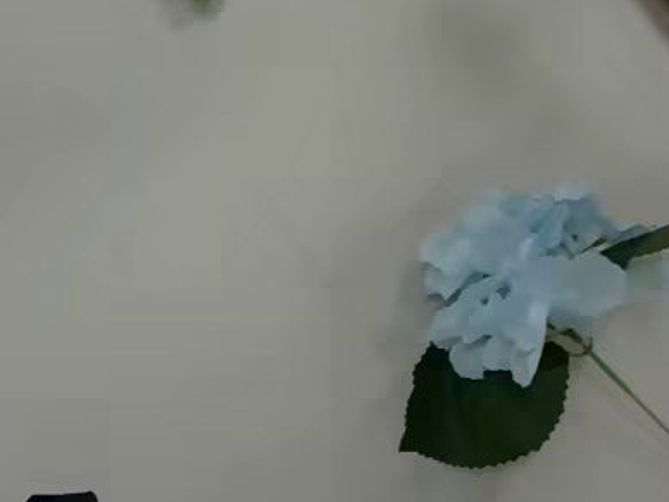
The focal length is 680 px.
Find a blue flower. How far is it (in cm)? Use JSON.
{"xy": [504, 275], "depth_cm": 36.4}
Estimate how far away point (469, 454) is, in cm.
38.0
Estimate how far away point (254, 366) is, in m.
0.35
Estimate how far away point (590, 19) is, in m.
0.60
